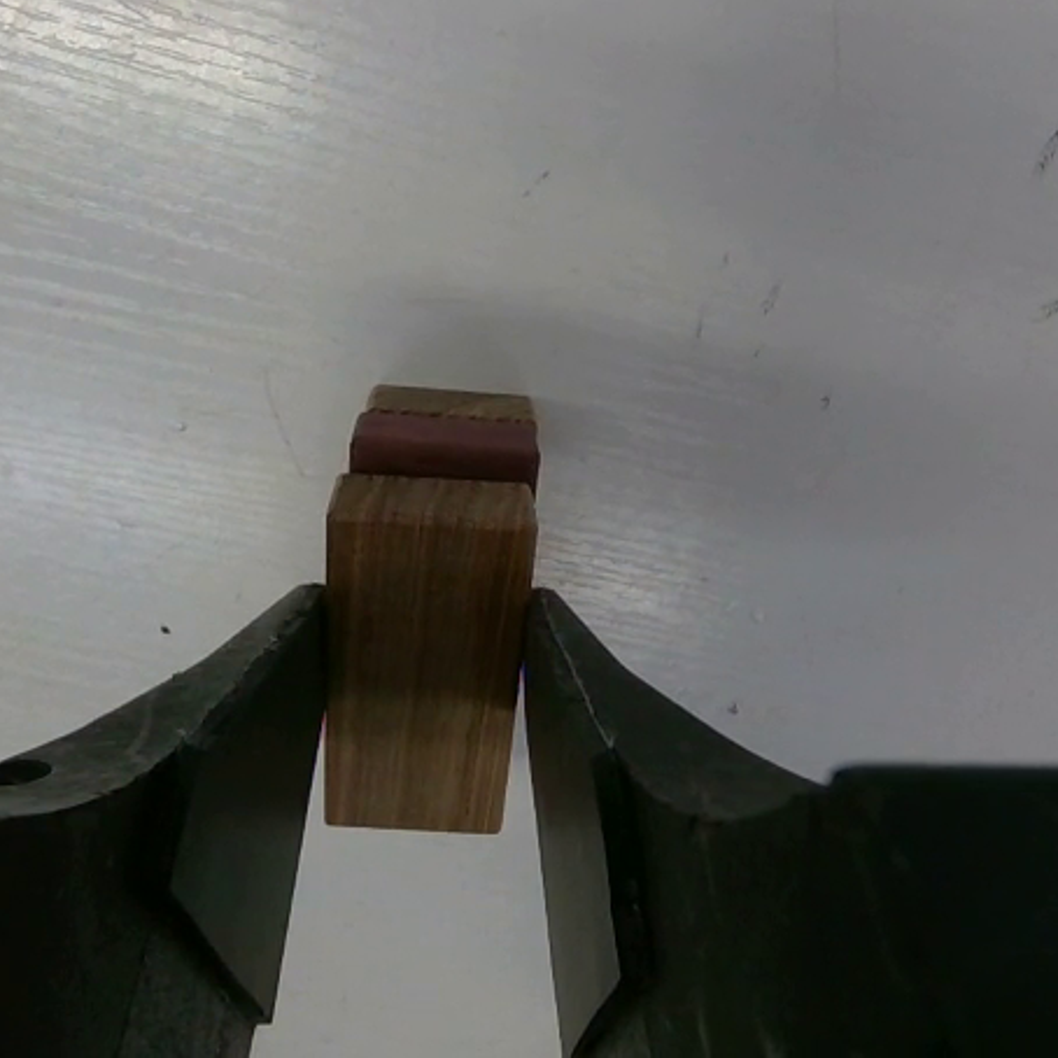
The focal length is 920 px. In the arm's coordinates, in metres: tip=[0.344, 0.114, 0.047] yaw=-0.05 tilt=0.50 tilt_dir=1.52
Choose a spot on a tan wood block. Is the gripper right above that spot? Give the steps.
Tan wood block: pixel (425, 642)
Going straight down, the gripper lands at: (422, 609)
Offset right in the image ≈ 0.000 m
Offset up in the image ≈ -0.001 m
Image right, in the arm's axes = (cos(yaw), sin(yaw)) = (cos(-0.05), sin(-0.05)) = (0.999, -0.050)
Image up, in the arm's axes = (-sin(yaw), cos(yaw)) = (0.050, 0.999)
Move = offset right · image right + offset up · image up = 0.000 · (0.999, -0.050) + (-0.001) · (0.050, 0.999) = (0.000, -0.001) m
Target = tip + move = (0.344, 0.114) + (0.000, -0.001) = (0.344, 0.113) m
Length of the move = √(0.000² + (-0.001)²) = 0.001 m
Lined up (within 0.02 m)? 0.001 < 0.02, so yes
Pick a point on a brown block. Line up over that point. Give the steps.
Brown block: pixel (450, 399)
Going straight down, the gripper lands at: (422, 609)
Offset right in the image ≈ 0.004 m
Offset up in the image ≈ 0.028 m
Image right, in the arm's axes = (cos(yaw), sin(yaw)) = (cos(-0.05), sin(-0.05)) = (0.999, -0.050)
Image up, in the arm's axes = (-sin(yaw), cos(yaw)) = (0.050, 0.999)
Move = offset right · image right + offset up · image up = 0.004 · (0.999, -0.050) + 0.028 · (0.050, 0.999) = (0.005, 0.028) m
Target = tip + move = (0.344, 0.114) + (0.005, 0.028) = (0.349, 0.142) m
Length of the move = √(0.005² + 0.028²) = 0.028 m
Lined up already (within 0.02 m)? 0.028 ≥ 0.02, so no
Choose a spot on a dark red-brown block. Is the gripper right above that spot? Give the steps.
Dark red-brown block: pixel (443, 446)
Going straight down, the gripper lands at: (422, 609)
Offset right in the image ≈ 0.003 m
Offset up in the image ≈ 0.025 m
Image right, in the arm's axes = (cos(yaw), sin(yaw)) = (cos(-0.05), sin(-0.05)) = (0.999, -0.050)
Image up, in the arm's axes = (-sin(yaw), cos(yaw)) = (0.050, 0.999)
Move = offset right · image right + offset up · image up = 0.003 · (0.999, -0.050) + 0.025 · (0.050, 0.999) = (0.004, 0.025) m
Target = tip + move = (0.344, 0.114) + (0.004, 0.025) = (0.348, 0.139) m
Length of the move = √(0.004² + 0.025²) = 0.025 m
Lined up (within 0.02 m)? 0.025 ≥ 0.02, so no
